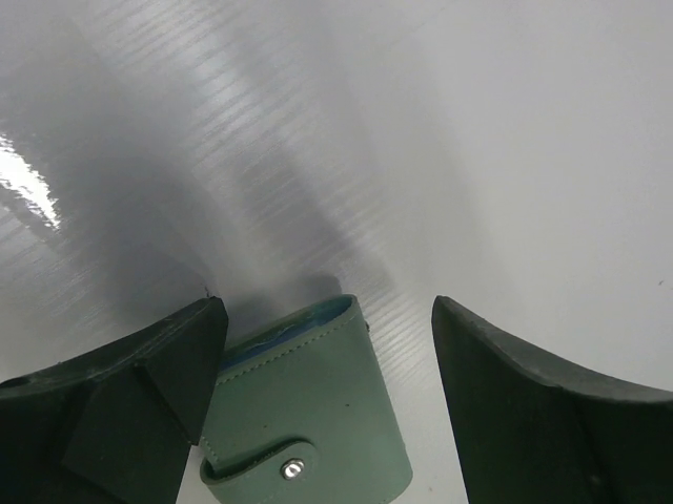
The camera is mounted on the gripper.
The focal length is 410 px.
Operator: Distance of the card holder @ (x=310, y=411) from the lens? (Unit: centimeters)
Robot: 16.0 centimeters.
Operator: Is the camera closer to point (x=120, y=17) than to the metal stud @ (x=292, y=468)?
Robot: Yes.
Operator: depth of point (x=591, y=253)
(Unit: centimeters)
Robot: 22.5 centimeters.
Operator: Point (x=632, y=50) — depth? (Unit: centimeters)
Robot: 19.4 centimeters.
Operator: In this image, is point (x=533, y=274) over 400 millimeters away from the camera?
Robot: No.
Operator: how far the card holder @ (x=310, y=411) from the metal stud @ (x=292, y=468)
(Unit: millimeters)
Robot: 25 millimeters.
